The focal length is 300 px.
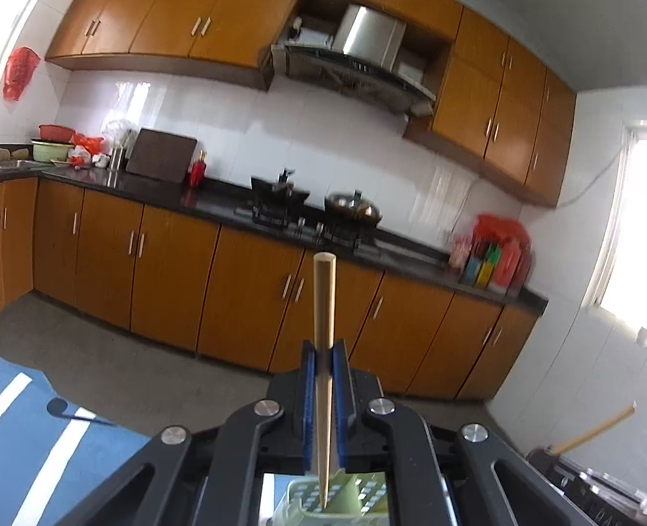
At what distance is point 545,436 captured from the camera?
1.189m

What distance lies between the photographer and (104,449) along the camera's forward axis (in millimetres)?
255

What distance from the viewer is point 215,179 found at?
5.645 feet

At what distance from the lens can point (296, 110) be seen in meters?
1.673

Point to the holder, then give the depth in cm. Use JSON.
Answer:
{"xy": [325, 525], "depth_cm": 17.4}

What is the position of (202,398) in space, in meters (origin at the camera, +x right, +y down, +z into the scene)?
(-0.552, 0.609, 1.195)

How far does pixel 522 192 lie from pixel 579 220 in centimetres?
47.0

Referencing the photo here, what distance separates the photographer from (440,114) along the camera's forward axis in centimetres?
140.3

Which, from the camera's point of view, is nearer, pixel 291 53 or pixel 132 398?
pixel 132 398

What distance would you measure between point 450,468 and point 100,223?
1575 mm

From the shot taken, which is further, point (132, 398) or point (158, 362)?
point (158, 362)

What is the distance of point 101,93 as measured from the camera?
57.03 inches

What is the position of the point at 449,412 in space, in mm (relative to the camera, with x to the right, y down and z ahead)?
(799, 939, 1619)

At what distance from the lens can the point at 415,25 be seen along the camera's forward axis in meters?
1.279

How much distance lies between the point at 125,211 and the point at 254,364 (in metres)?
0.981

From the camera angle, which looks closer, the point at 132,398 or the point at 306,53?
the point at 132,398

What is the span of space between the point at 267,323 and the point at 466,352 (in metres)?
1.139

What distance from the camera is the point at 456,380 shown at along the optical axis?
1.628 meters
